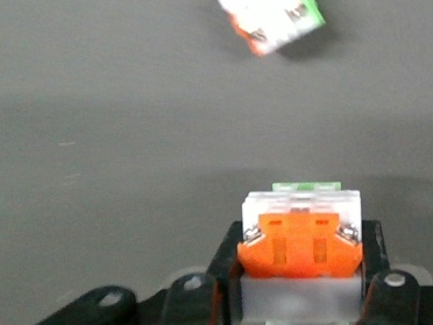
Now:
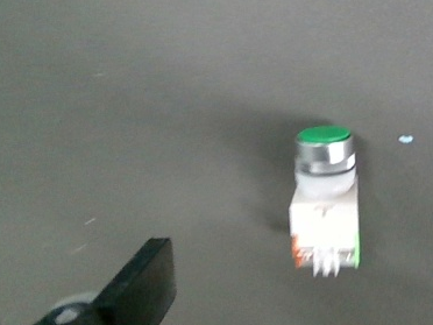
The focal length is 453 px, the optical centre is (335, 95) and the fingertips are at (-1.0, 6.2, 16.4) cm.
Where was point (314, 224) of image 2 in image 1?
out of view
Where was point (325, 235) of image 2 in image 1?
[264, 3]
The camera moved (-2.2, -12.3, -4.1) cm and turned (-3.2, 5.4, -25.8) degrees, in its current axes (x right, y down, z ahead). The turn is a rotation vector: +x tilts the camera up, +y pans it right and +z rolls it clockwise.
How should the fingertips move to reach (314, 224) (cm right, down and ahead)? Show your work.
Same point in image 1: out of view, so can't triangulate
Depth by eye: about 20.6 cm
Right of the camera = (x - centre x) * depth / focal length = (314 - 335) * 20.6 / 453 = -1.0 cm
Down from the camera = (y - centre y) * depth / focal length = (224 - 95) * 20.6 / 453 = 5.9 cm
Offset = (right, down, depth) - fingertips = (-1.0, 5.9, 20.6) - (-1.0, 6.2, 16.4) = (0.0, -0.3, 4.2) cm
Would the fingertips close on that exact spot? no
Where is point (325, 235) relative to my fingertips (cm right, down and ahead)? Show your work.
Same point in image 1: (264, 3)
Lens distortion: small
Corrected for the turn = (264, 3) rotated by (3.2, -5.4, 25.8) degrees = (274, -57)
Parallax in y = -57 - 235 = -292 px
Pixels from centre = -57 - 95 = -152 px
Depth = (focal length * move down - pixels from centre * move ahead) / parallax = (453 * (-12.3) - (-152) * (-4.1)) / (-292) = (-5571.9 - 623.2) / (-292) = -6195.1 / (-292) = 21.2 cm
Right of the camera = (x - centre x) * depth / focal length = (325 - 335) * 21.2 / 453 = -0.5 cm
Down from the camera = (y - centre y) * depth / focal length = (235 - 95) * 21.2 / 453 = 6.6 cm
Offset = (right, down, depth) - fingertips = (-0.5, 6.6, 21.2) - (-1.0, 6.2, 16.4) = (0.5, 0.4, 4.8) cm
Would the fingertips close on that exact spot? no
